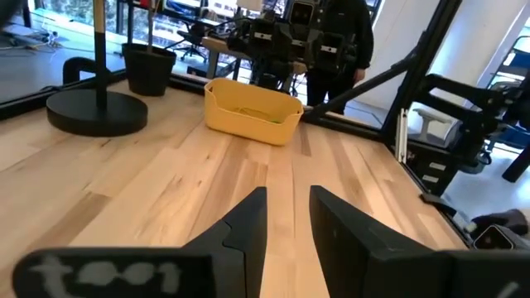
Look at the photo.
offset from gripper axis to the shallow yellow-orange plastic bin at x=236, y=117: 72 millimeters left / 61 millimeters down
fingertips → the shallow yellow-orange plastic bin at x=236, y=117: 438 millimeters
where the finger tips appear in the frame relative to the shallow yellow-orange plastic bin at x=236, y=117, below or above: below
